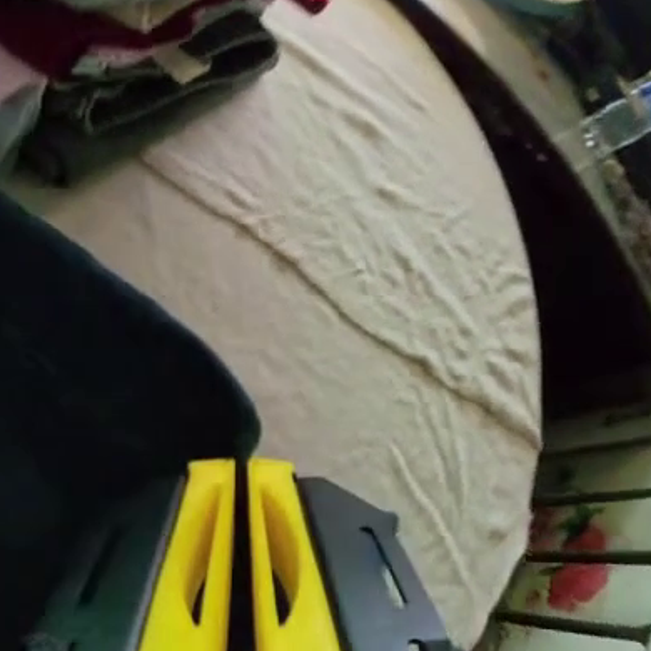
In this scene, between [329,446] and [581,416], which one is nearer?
[329,446]

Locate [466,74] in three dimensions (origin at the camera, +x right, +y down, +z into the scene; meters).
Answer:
(0.218, -0.385, 0.672)

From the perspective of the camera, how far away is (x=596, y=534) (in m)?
0.727

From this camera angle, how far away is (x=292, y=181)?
1.254 ft

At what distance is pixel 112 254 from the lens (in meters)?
0.279

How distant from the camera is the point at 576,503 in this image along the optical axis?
32.30 inches

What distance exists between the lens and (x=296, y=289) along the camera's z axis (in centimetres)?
34.7

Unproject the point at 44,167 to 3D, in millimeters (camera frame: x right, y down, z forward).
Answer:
(-167, -110, 259)

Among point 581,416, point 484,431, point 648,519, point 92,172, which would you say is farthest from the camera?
point 581,416

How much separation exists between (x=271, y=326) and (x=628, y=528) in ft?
2.482

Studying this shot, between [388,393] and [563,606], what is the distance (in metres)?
0.610

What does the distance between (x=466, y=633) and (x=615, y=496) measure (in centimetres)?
60.7

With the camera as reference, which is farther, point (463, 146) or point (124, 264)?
point (463, 146)

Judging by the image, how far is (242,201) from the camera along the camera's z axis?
1.141 ft

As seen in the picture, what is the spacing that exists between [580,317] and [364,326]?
2.166ft

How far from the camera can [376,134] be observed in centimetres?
46.8

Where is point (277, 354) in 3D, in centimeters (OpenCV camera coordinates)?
(-3.2, 1.9, 31.9)

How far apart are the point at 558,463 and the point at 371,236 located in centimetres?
79.6

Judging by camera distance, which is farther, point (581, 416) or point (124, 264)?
point (581, 416)

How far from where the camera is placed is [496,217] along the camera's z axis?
0.546 m

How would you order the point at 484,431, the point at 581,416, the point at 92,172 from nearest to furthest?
1. the point at 92,172
2. the point at 484,431
3. the point at 581,416

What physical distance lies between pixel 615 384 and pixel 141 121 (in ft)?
3.204

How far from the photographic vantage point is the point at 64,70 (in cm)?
21.4
